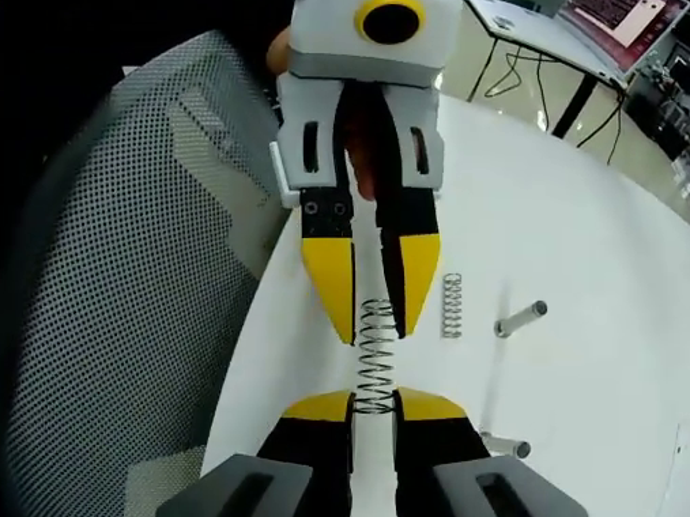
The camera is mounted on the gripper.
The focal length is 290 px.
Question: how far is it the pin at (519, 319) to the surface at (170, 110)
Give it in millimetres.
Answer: 292 mm

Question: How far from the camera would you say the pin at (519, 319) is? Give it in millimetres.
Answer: 181 mm

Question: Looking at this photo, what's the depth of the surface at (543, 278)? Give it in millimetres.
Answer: 236 mm

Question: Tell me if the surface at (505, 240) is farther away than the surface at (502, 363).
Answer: yes

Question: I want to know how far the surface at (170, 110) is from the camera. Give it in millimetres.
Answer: 157 mm

